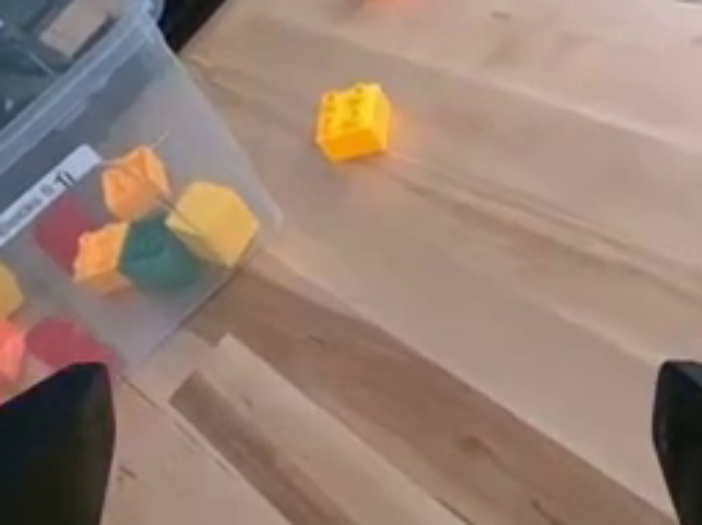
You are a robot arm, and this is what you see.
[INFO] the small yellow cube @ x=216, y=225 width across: 3.5 cm
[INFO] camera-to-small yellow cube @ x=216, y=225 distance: 43.9 cm
